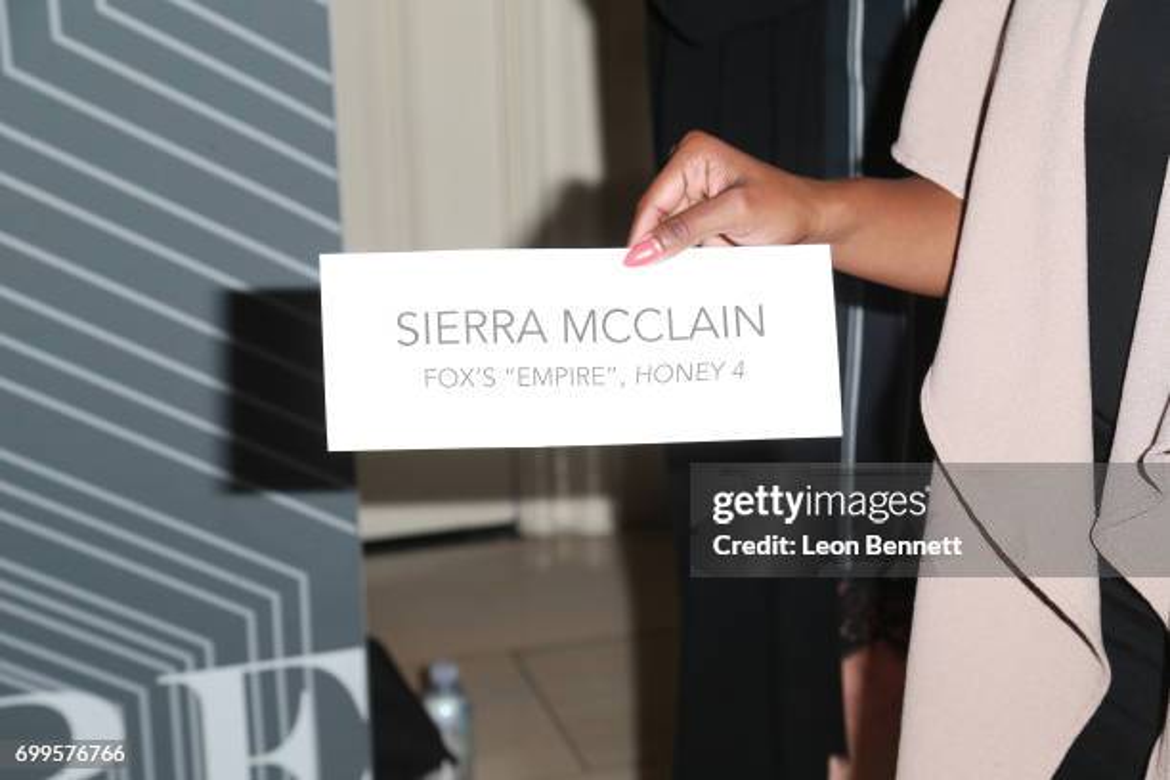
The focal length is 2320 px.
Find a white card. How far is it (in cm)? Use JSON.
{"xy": [578, 346], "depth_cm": 126.8}
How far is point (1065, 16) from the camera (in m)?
1.326
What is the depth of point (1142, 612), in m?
1.397
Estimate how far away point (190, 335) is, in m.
1.745
